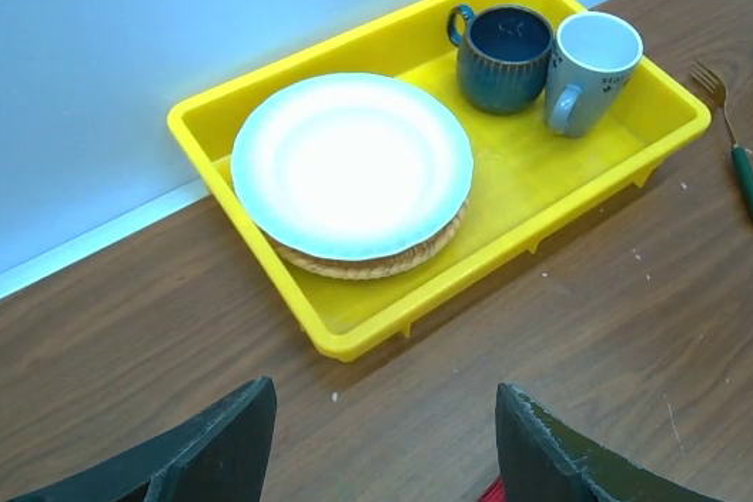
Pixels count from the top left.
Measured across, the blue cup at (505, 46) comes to 8.0 cm.
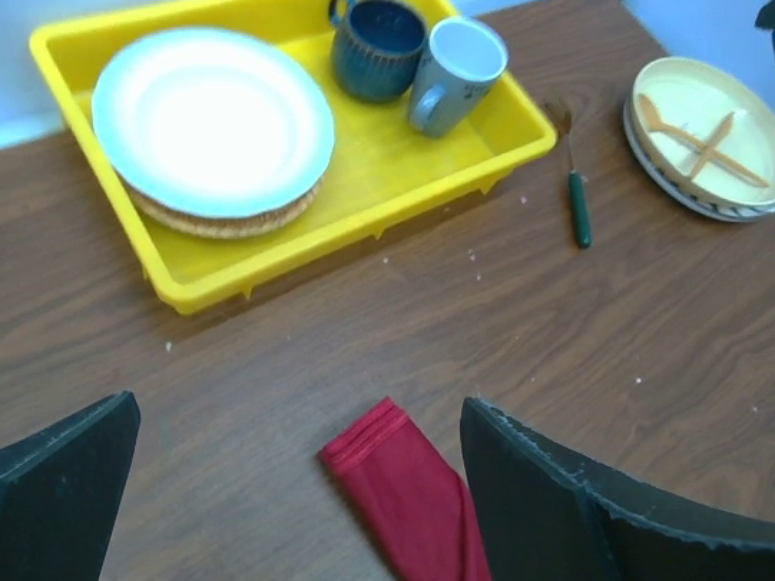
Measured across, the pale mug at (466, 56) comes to 6.0 cm.
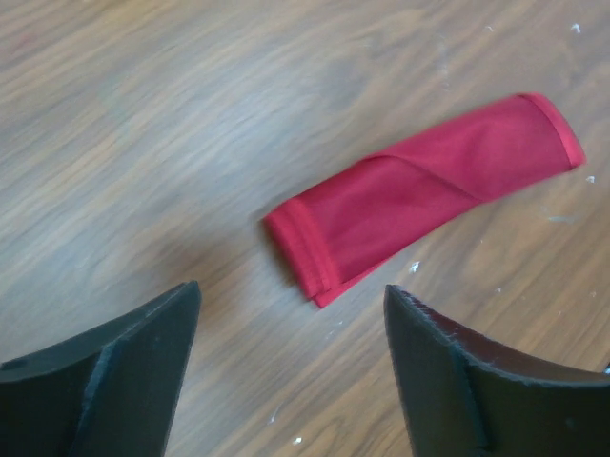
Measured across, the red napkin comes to 6.5 cm.
